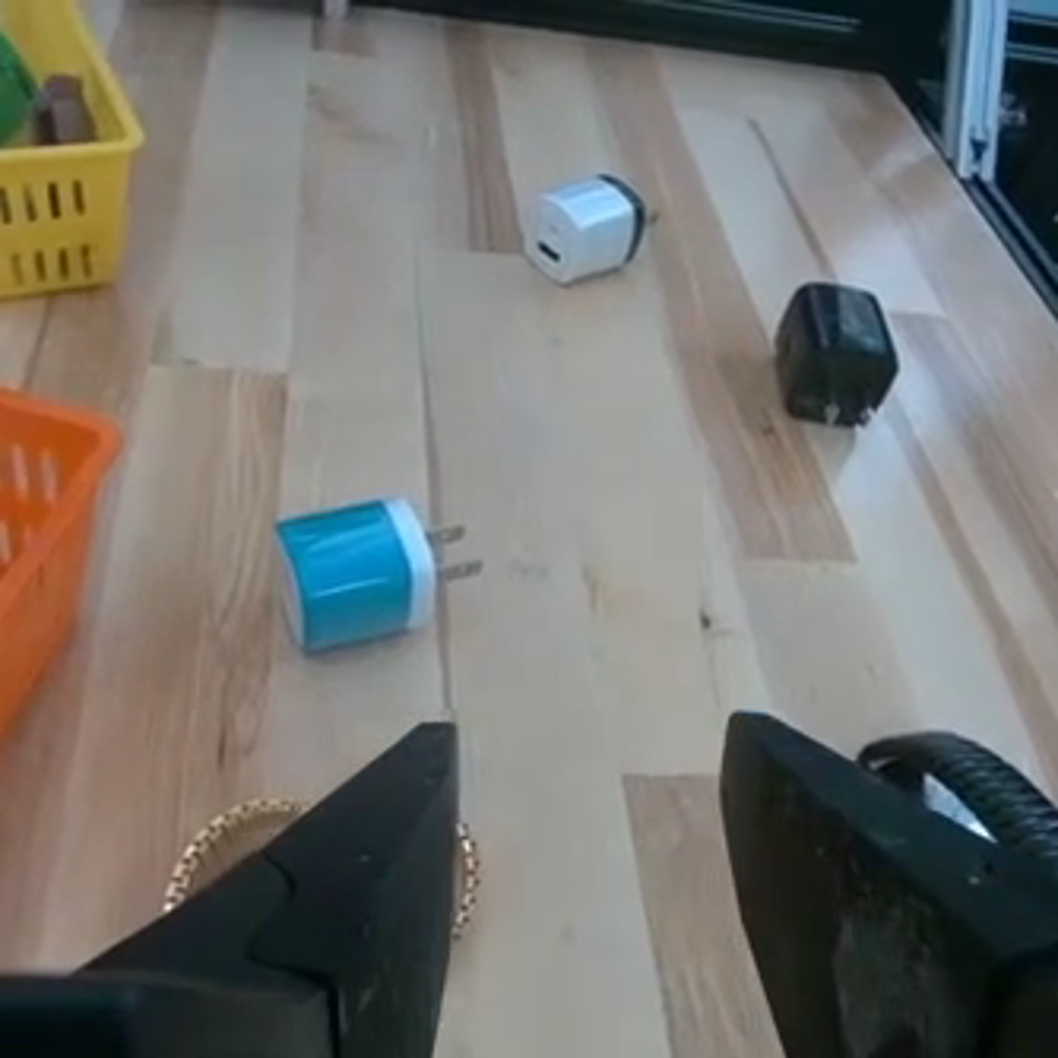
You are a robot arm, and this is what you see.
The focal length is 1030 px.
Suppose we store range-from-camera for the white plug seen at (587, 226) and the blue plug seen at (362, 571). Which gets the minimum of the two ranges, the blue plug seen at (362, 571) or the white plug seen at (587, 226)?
the blue plug
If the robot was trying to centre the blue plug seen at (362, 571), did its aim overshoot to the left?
no
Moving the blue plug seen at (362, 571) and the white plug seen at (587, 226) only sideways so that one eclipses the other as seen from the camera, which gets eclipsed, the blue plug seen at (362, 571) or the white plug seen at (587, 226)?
the white plug
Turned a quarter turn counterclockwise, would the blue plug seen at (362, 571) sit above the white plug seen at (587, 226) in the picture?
no
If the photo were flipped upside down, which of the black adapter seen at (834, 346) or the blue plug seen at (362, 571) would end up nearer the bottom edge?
the black adapter
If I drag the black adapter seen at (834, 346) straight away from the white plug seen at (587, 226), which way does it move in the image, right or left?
right
